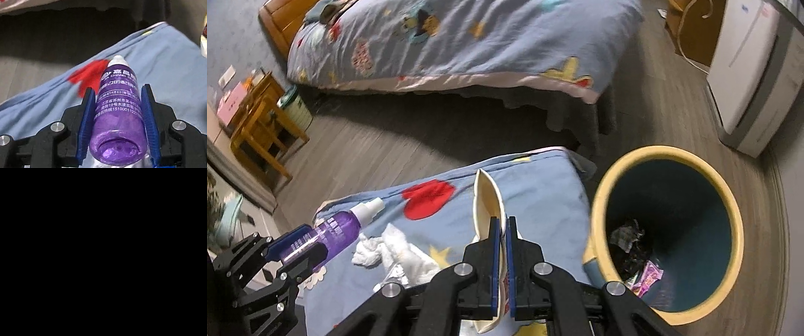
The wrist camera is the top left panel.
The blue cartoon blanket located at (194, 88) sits 30.8 centimeters from the camera.
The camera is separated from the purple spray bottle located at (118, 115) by 9.6 centimeters.
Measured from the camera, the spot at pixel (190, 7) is 79.2 centimeters away.
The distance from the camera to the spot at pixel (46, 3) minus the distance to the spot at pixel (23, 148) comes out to 42.0 centimeters.
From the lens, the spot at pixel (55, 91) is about 31.0 centimeters away.
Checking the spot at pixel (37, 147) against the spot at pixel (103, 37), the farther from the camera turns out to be the spot at pixel (103, 37).
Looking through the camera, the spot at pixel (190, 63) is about 33.5 centimeters away.
